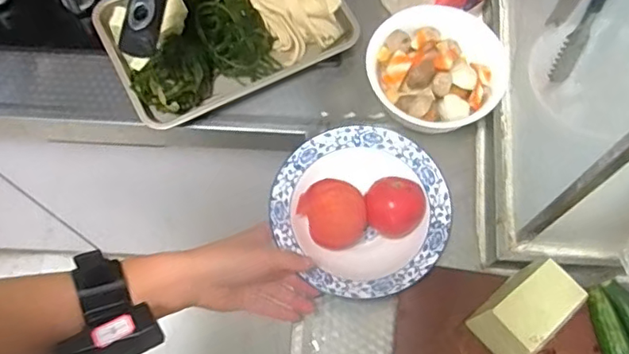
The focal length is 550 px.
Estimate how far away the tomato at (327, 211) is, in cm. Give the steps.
Edge pixels: (331, 178), (331, 251)
True size ≈ 7.3 cm
Size in pixels = 251 - 178 = 73 px
Distance = focal length * true size / size in pixels = 550 * 7.3 / 73 = 55.0 cm
